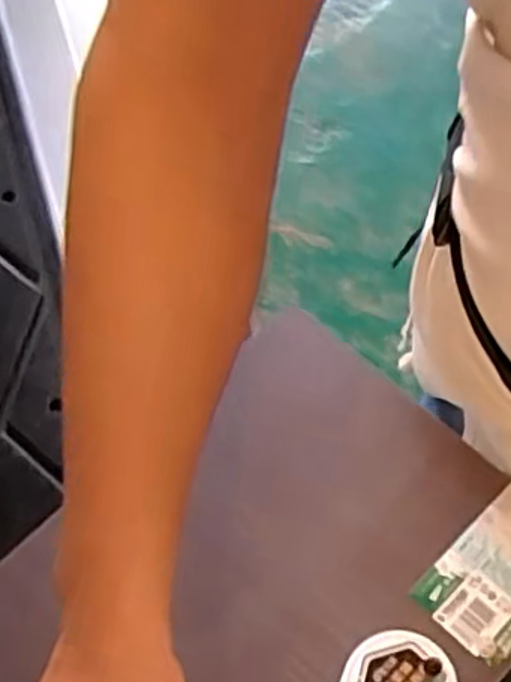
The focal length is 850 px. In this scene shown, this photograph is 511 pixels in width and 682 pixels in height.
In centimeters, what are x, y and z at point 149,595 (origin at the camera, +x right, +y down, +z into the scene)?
(-4.8, 11.6, 37.6)

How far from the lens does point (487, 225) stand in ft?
1.30

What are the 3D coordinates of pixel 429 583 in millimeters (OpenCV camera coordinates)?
(103, 143, 479)

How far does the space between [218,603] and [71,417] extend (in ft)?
0.54

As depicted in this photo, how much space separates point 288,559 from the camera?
1.621ft

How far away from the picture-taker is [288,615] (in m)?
0.48

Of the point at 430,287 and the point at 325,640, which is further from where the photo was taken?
the point at 430,287

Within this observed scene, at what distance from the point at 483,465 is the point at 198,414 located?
21.1 centimetres

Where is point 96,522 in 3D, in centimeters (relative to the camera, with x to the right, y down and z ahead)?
(-6.9, 8.1, 37.1)

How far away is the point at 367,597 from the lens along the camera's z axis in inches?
18.87

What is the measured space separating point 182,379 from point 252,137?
4.17 inches

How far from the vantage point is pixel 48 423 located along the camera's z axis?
1.899 feet

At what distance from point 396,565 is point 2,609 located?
9.40 inches

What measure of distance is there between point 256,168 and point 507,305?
13.2cm

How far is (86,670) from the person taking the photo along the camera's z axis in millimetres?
363

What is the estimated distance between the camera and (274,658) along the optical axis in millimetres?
465

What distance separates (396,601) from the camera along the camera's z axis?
18.74 inches

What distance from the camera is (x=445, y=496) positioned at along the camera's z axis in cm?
50.0

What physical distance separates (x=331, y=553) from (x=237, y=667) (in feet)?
0.29
